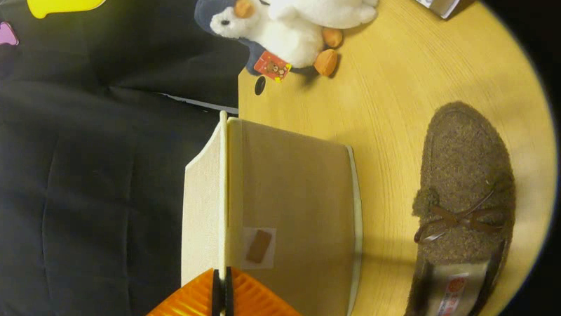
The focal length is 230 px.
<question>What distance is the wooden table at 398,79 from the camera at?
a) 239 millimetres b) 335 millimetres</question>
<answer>a</answer>
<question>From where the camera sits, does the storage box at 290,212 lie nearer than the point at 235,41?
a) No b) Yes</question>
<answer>b</answer>
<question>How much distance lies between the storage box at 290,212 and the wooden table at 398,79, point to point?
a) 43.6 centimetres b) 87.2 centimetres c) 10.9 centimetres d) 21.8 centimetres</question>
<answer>d</answer>
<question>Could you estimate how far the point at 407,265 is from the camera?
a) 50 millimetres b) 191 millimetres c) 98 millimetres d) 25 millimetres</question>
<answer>b</answer>
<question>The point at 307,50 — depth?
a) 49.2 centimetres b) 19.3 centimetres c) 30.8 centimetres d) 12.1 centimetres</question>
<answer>c</answer>
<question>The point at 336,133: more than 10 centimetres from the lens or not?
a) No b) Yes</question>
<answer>b</answer>
